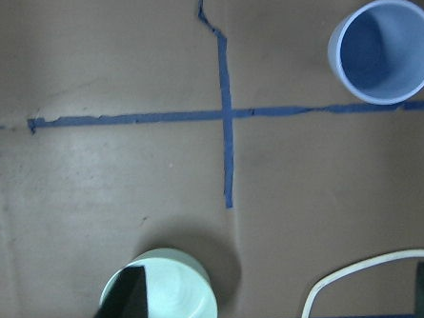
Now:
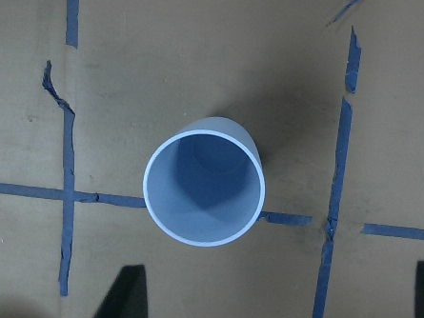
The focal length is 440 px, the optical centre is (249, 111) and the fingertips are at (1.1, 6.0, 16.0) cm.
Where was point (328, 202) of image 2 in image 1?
out of view
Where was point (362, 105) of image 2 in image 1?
out of view
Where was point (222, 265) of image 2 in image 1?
[367, 156]
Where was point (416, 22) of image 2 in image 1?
out of view
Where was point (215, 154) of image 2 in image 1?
[353, 55]
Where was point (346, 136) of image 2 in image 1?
out of view
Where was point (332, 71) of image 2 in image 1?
out of view
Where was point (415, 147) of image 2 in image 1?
out of view
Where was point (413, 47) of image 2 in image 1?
out of view
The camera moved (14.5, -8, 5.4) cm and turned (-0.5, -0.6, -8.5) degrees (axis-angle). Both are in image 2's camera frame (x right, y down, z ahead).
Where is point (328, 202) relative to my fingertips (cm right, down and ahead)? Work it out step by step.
Match in image 1: out of view, so can't triangulate
Estimated depth ≈ 38.8 cm
Right of the camera = (x - centre x) * depth / focal length = (328 - 249) * 38.8 / 440 = 7.0 cm
Down from the camera = (y - centre y) * depth / focal length = (202 - 111) * 38.8 / 440 = 8.0 cm
Offset = (right, down, depth) - fingertips = (7.0, 8.0, 38.8) - (1.1, 6.0, 16.0) = (5.9, 2.0, 22.8) cm
Between the fingers? no
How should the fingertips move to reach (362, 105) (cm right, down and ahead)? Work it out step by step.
Match in image 1: out of view, so can't triangulate
Estimated depth ≈ 37.2 cm
Right of the camera = (x - centre x) * depth / focal length = (362 - 249) * 37.2 / 440 = 9.6 cm
Down from the camera = (y - centre y) * depth / focal length = (105 - 111) * 37.2 / 440 = -0.5 cm
Offset = (right, down, depth) - fingertips = (9.6, -0.5, 37.2) - (1.1, 6.0, 16.0) = (8.5, -6.5, 21.2) cm
Between the fingers? no
